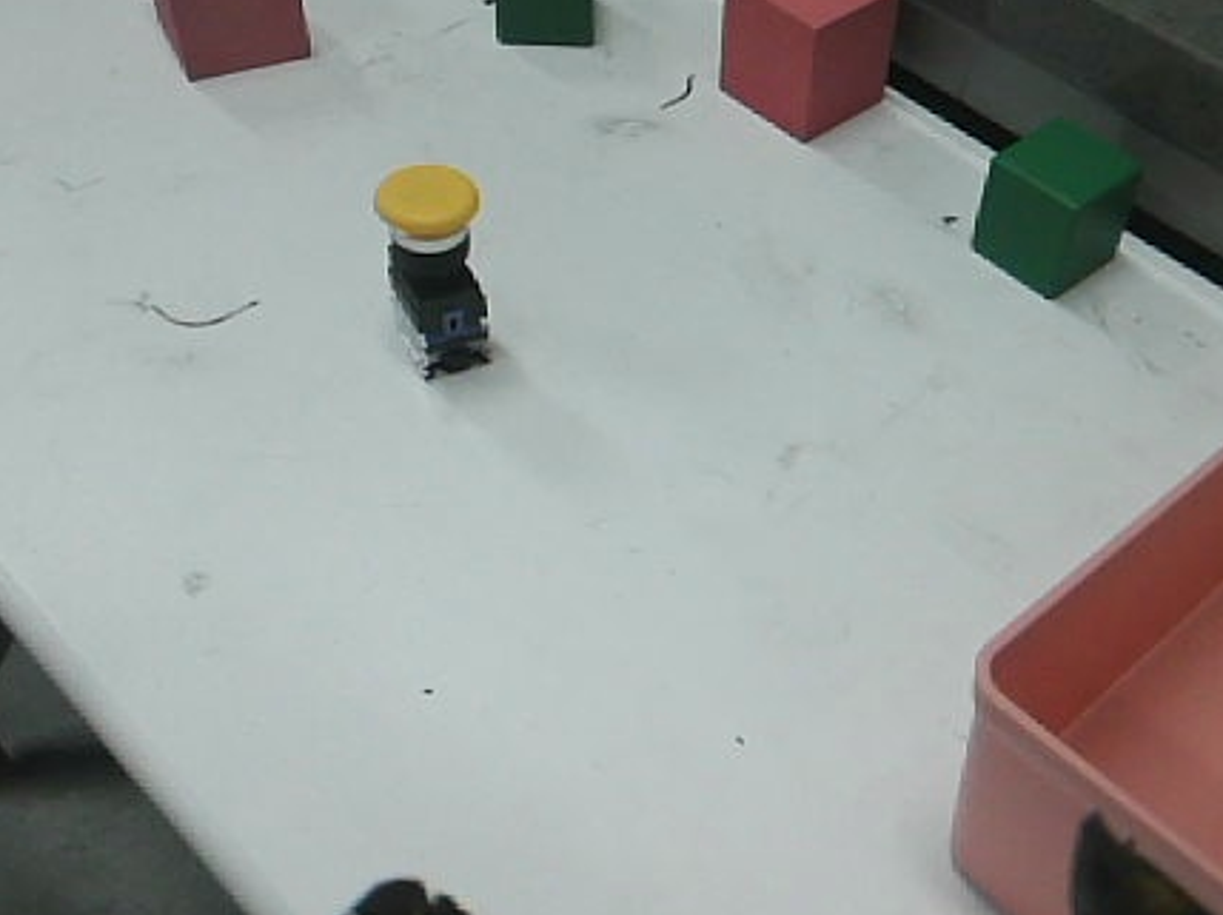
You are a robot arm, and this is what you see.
Q1. Quick one: the yellow-capped push button wider than 15 millimetres?
A1. Yes.

Q2. To be horizontally centred in the wrist-camera photo, does the yellow-capped push button need to move right or left?
A2. Right.

